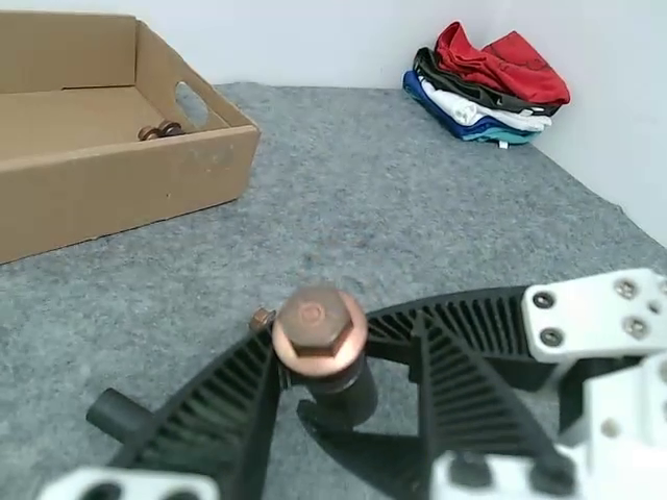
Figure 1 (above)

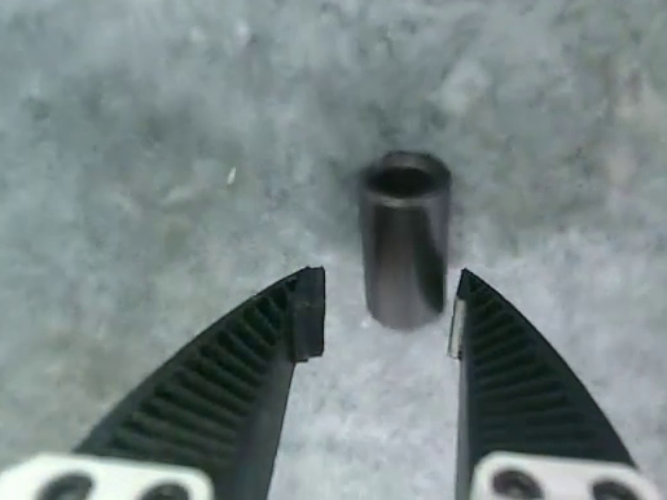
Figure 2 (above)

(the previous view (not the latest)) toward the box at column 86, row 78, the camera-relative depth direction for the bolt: farther
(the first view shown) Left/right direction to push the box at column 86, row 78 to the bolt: right.
